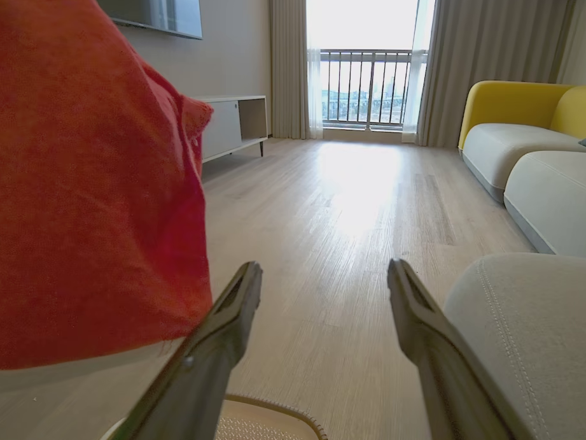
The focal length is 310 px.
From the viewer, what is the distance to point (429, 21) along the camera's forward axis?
107.44 inches

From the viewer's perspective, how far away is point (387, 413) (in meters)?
0.599

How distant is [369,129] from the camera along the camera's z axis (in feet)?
10.524

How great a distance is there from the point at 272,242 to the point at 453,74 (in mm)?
2608

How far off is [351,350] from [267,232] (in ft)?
2.270

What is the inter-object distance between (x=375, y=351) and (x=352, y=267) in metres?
0.367

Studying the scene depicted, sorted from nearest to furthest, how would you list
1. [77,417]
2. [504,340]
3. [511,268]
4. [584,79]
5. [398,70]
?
[504,340] → [511,268] → [77,417] → [584,79] → [398,70]

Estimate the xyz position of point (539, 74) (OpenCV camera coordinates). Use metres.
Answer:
(2.193, -1.304, 2.572)

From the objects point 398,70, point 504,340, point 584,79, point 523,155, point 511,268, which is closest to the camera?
point 504,340

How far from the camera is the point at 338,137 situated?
3322 millimetres

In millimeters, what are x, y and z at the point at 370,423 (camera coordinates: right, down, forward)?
(147, 386, 583)

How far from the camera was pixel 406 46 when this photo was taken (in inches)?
114.66

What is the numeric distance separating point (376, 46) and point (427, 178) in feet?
5.728

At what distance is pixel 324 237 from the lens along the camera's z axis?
127.7 cm

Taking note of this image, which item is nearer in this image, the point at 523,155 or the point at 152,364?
the point at 152,364

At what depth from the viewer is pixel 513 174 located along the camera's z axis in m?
1.339

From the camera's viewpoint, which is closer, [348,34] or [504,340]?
[504,340]

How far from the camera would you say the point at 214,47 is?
229.6cm

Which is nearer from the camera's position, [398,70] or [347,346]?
[347,346]

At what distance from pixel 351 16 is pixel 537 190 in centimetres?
264.9

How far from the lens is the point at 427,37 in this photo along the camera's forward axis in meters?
2.774

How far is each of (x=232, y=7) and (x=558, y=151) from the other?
2.410 metres

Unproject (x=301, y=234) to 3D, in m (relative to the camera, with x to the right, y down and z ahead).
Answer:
(0.039, 0.062, 1.305)
